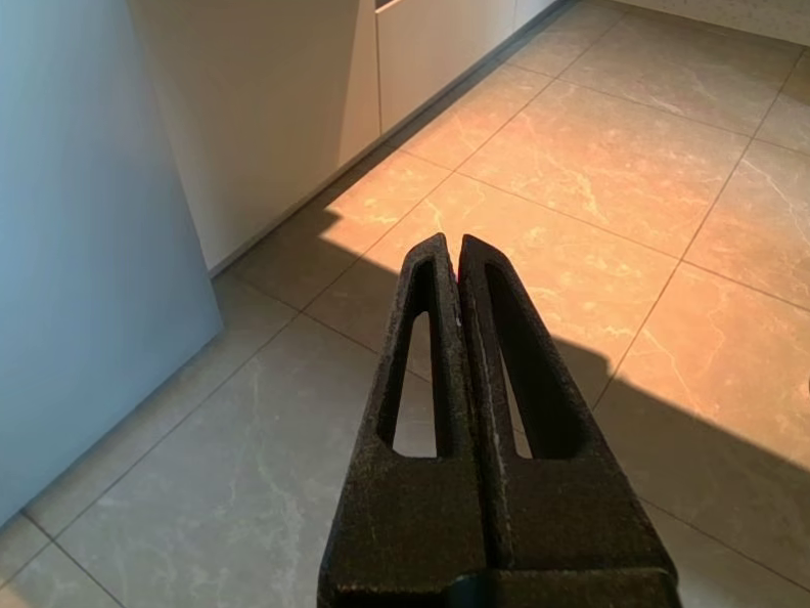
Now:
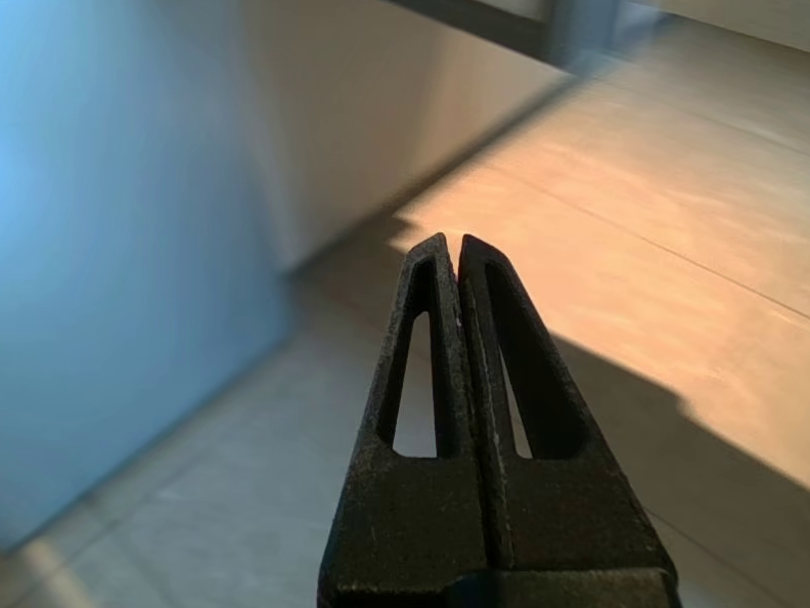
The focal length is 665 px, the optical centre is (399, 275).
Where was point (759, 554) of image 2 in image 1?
[684, 495]
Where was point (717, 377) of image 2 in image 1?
[636, 336]
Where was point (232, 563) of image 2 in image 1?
[181, 562]
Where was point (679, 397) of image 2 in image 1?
[603, 358]
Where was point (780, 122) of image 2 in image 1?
[680, 95]
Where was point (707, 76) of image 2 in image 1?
[610, 55]
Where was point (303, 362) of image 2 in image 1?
[238, 358]
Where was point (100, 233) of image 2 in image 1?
[15, 240]
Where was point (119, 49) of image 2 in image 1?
[19, 51]
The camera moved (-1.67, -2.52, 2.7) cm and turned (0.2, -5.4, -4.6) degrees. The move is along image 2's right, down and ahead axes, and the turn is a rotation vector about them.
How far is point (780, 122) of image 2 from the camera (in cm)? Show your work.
Match in image 1: (680, 95)
Lens distortion: small
Without the rotation = (680, 95) rotated by (-0.2, 5.4, 4.6) degrees = (771, 116)
Shift in x = 771 − 780 = -9 px, too small to triangulate
Estimated depth ≈ 190.3 cm
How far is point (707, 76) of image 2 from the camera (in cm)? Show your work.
Match in image 1: (610, 55)
Lens distortion: small
Without the rotation = (610, 55) rotated by (-0.2, 5.4, 4.6) degrees = (699, 70)
Shift in x = 699 − 707 = -8 px, too small to triangulate
Estimated depth ≈ 208.9 cm
